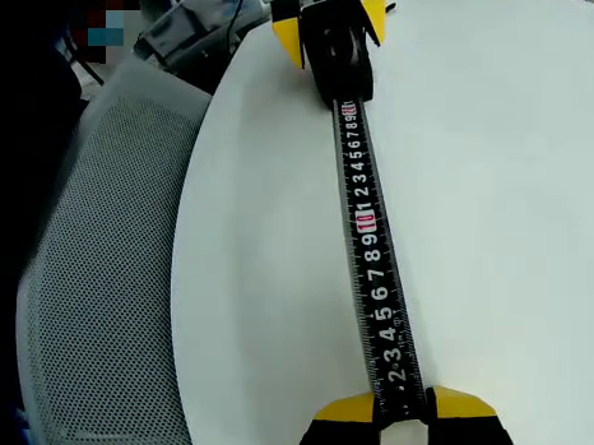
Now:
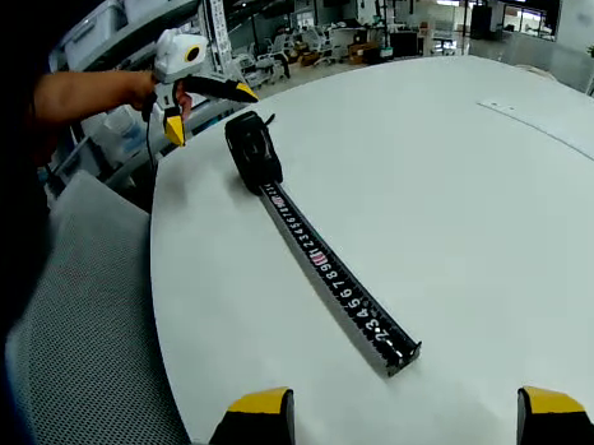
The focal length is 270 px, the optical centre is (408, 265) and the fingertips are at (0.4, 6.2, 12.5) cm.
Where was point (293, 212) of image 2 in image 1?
[364, 146]
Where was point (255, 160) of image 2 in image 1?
[339, 62]
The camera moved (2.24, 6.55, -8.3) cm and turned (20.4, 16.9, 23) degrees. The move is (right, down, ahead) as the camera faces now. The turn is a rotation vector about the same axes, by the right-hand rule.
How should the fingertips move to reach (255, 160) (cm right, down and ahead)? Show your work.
Same point in image 1: (339, 62)
Lens distortion: significant, but it mostly cancels in the depth
Corrected for the turn = (339, 62) rotated by (-20.4, -16.9, -23) degrees = (208, 219)
Shift in y = 219 - 160 = 59 px
Pixels from centre = 219 - 265 = -46 px
Depth = (focal length · move down - pixels from centre · move ahead) / shift = (270 · 6.55 - (-46) · (-8.3)) / 59 = (1768.5 - 381.8) / 59 = 1386.7 / 59 = 23.5 cm
Right of the camera ≈ -16.0 cm
Down from the camera ≈ -11.1 cm
Offset = (right, down, depth) - fingertips = (-16.0, -11.1, 23.5) - (0.4, 6.2, 12.5) = (-16.4, -17.3, 11.0) cm
Would closing now pinch that exact spot? no
